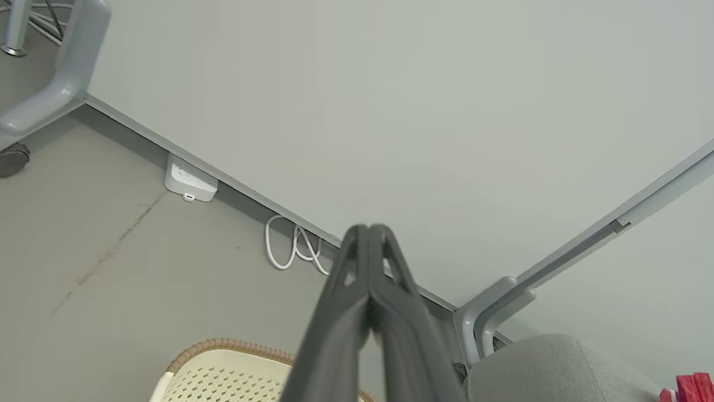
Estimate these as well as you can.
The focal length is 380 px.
Find the distance between point x=32, y=258 and the camera.
Answer:
50.7cm
Who's closer to the camera, point x=554, y=397 or point x=423, y=223?
Answer:
point x=554, y=397
Could you check if point x=434, y=242 is closer to the camera than 50cm? Answer yes or no.
Answer:
no
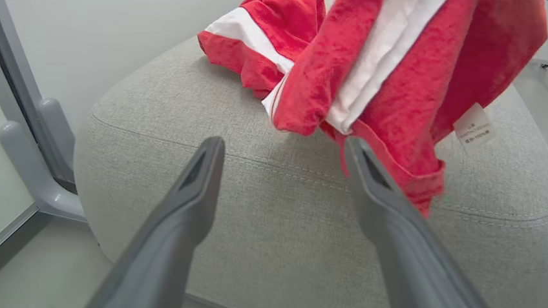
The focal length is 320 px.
Find the distance between point x=19, y=175 and the camera.
Answer:
56.3cm
Who's closer to the camera, point x=348, y=66 or point x=436, y=254?
Answer:
point x=436, y=254
Could you check if point x=351, y=117 is closer to the camera than 8cm? Answer yes or no.
Answer:
no
